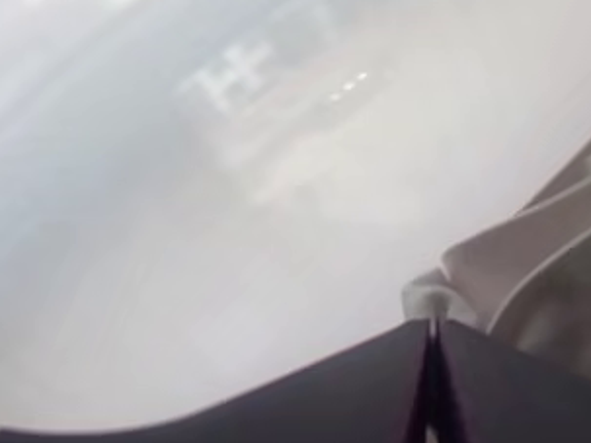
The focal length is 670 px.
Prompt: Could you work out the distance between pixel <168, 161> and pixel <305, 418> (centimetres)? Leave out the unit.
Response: 42.6

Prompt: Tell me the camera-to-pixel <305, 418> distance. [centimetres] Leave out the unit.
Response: 6.4

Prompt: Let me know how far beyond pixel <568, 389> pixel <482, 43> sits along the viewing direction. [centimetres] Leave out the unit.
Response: 48.7

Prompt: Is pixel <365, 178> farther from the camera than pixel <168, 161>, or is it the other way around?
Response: pixel <365, 178>

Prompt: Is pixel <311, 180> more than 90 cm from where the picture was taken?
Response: No

